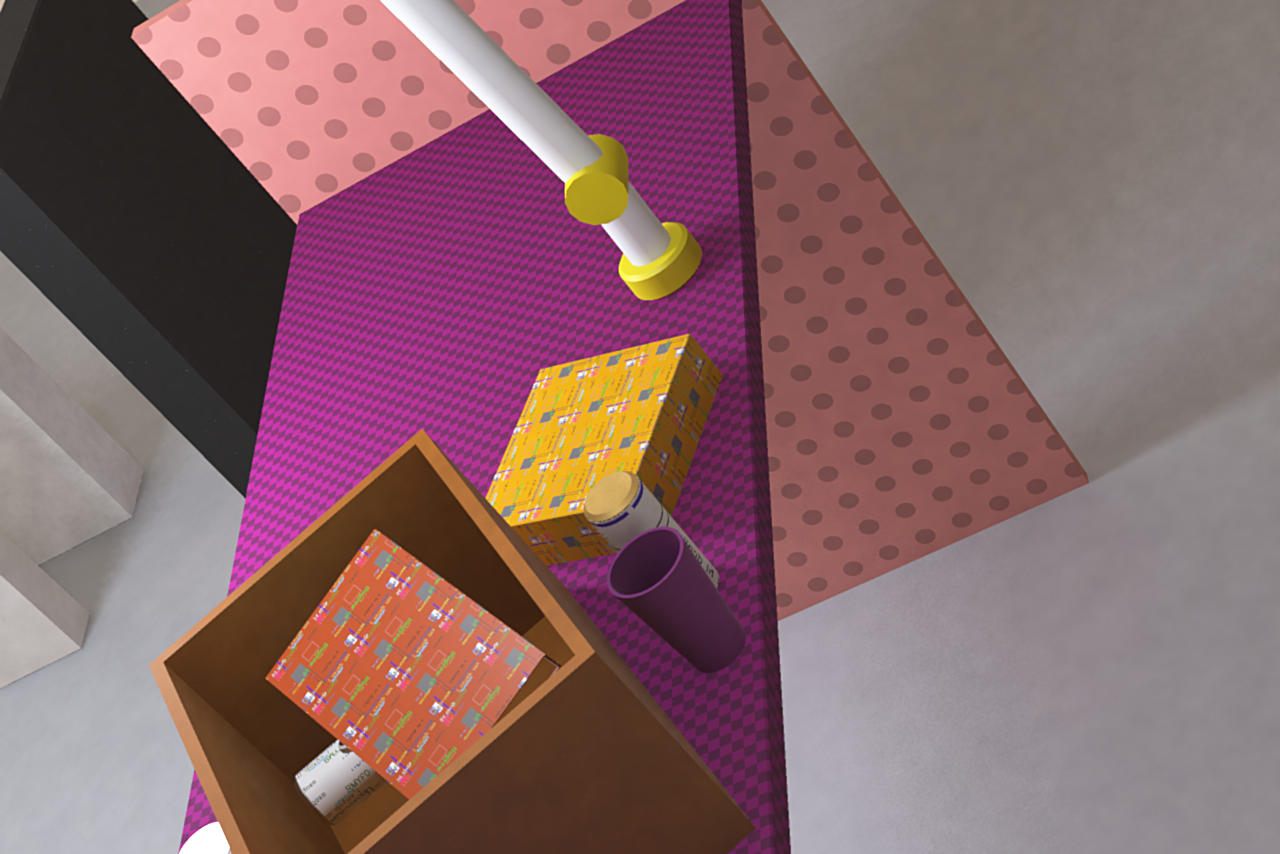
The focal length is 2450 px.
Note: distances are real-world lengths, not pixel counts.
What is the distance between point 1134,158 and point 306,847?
2150 millimetres

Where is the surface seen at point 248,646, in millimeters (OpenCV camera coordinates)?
(-328, 184, 2052)

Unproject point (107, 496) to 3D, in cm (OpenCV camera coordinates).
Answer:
(-101.9, 13.3, 469.0)

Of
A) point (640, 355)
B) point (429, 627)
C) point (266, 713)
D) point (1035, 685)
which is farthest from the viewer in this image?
point (1035, 685)

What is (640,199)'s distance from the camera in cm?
237.1

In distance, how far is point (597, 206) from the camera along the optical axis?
7.667ft

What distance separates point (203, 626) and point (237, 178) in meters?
1.724

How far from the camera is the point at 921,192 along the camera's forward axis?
396.9cm

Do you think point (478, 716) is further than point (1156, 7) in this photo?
No

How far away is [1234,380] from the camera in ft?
10.682

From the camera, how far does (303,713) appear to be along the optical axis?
209.8 cm

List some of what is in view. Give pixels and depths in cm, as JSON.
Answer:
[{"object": "cup", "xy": [676, 598], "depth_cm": 191.7}]

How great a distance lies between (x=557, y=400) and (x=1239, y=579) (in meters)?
1.118

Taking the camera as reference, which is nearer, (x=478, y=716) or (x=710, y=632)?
(x=478, y=716)

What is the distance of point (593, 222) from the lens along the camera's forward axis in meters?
2.349

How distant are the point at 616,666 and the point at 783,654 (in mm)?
1578

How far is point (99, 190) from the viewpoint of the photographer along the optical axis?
10.772 feet

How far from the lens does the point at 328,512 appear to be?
2.040 metres
